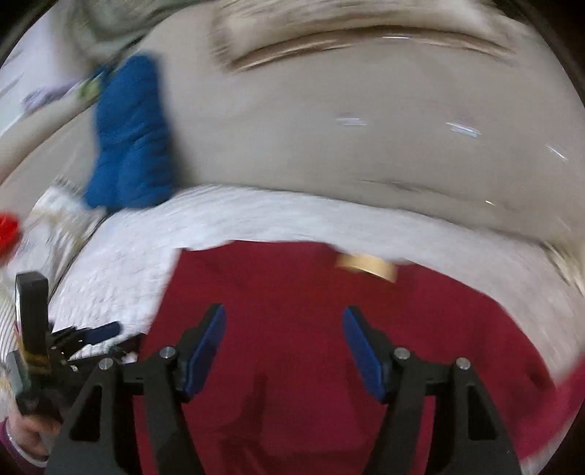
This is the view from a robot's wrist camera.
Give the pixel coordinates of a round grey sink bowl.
Round grey sink bowl not found

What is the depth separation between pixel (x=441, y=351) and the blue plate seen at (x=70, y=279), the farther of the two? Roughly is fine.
No blue plate in view

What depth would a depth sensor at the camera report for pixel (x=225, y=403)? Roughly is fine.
15 centimetres

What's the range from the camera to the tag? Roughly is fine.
22 centimetres

